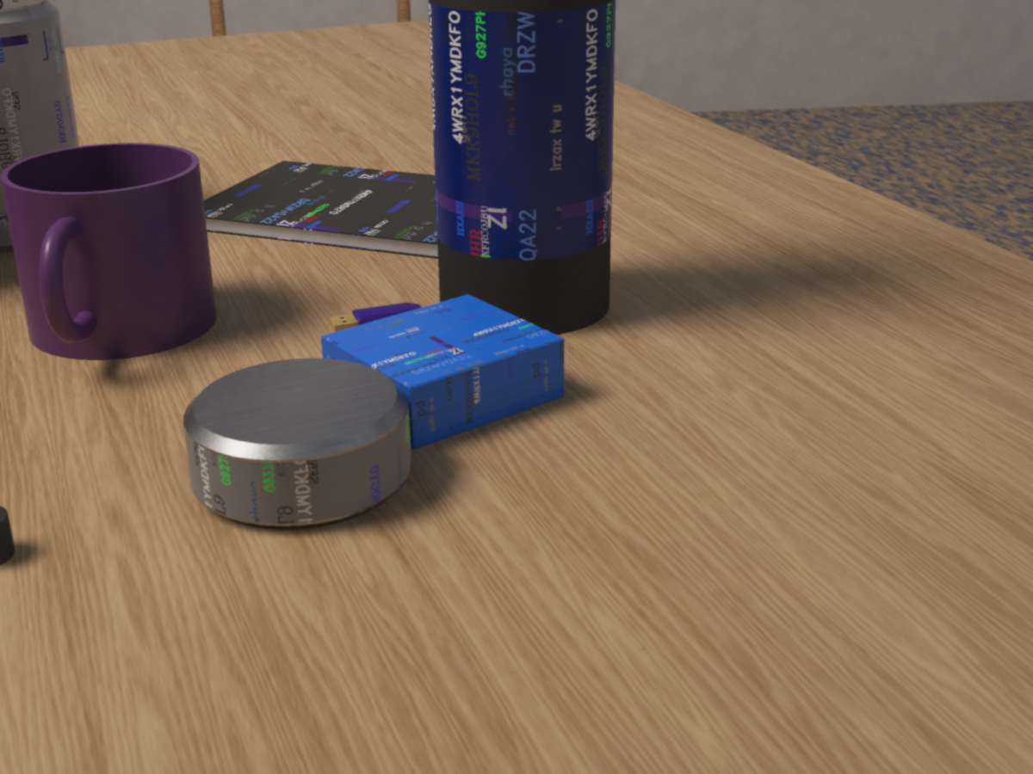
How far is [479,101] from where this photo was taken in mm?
604

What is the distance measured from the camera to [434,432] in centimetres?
54.4

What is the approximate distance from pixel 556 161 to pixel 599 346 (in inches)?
3.57

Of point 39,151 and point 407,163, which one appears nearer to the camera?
point 39,151

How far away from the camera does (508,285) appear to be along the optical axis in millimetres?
638

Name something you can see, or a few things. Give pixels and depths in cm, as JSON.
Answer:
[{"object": "can", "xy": [298, 443], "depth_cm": 47.1}, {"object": "book", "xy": [331, 208], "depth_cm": 81.3}]

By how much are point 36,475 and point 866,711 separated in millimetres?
329

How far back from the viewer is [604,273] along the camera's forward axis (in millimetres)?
662

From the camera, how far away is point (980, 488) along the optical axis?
0.507m

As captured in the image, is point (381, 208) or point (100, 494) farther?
point (381, 208)

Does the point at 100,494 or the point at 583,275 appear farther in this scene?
the point at 583,275

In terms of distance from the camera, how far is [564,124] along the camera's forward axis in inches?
23.95

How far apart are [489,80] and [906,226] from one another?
0.321 m

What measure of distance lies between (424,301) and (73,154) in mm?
192

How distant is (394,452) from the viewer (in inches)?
19.49

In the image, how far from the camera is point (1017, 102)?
4208mm

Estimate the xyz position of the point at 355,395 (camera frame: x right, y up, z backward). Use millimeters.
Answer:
(-61, -3, -508)

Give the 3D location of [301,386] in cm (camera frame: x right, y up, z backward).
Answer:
(-8.3, 0.0, -51.5)
